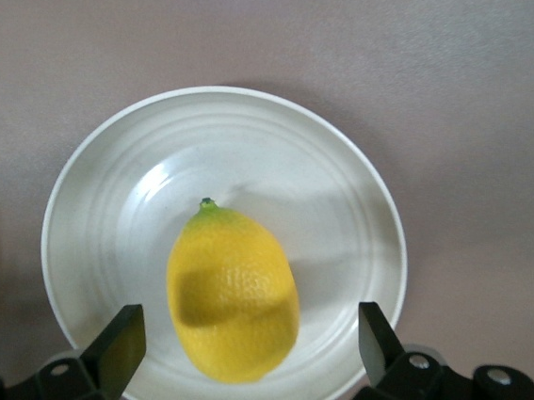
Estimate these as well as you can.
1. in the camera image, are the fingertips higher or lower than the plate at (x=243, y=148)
In the camera image, the fingertips appear lower than the plate at (x=243, y=148).
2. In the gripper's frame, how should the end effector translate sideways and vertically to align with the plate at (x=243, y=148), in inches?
The gripper should go 0.3 inches to the left and 2.8 inches up.
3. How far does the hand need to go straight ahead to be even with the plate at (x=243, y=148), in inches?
The plate at (x=243, y=148) is 1.8 inches ahead.
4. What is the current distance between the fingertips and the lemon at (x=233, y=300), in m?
Estimated at 0.011 meters.
